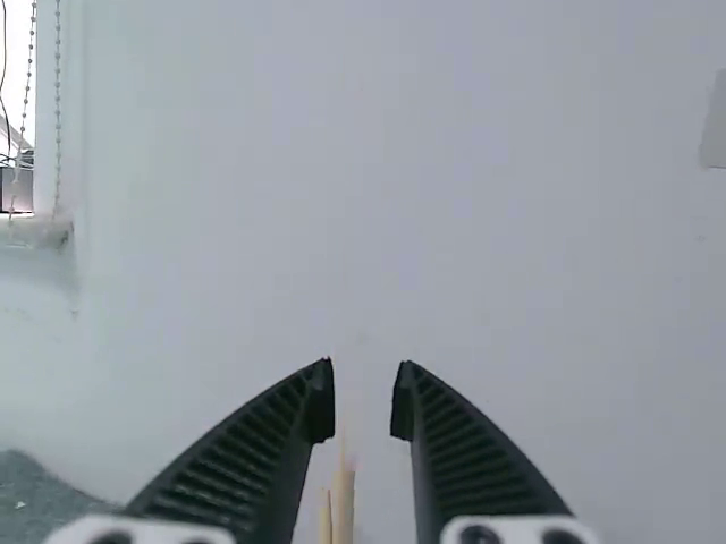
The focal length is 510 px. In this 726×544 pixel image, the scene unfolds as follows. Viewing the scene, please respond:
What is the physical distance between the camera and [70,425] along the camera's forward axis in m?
0.501

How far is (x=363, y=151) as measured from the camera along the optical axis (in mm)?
334

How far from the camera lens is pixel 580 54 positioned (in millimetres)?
281

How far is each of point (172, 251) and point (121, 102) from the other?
0.407ft

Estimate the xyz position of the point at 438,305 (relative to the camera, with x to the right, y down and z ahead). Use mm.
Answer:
(51, 24, 331)

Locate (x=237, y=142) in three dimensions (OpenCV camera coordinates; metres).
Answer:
(-0.087, -0.091, 0.373)

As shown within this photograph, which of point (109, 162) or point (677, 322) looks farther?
point (109, 162)

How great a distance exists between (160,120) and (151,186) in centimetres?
5.2

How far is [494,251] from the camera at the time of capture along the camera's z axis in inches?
12.28

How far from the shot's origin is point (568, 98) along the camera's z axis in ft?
0.937

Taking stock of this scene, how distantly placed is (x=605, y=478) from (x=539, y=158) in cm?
19.1

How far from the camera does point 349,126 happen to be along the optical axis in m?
0.336

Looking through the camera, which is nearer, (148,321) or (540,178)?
(540,178)

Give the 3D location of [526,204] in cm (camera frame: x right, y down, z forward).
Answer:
(9.8, -3.7, 30.0)

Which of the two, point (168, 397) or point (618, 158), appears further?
point (168, 397)

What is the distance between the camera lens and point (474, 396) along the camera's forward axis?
12.95 inches

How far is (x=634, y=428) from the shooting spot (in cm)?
29.2

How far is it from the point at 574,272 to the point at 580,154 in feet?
0.216

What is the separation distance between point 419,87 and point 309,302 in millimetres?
162

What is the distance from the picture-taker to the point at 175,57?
0.383m

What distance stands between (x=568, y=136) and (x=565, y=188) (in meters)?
0.029
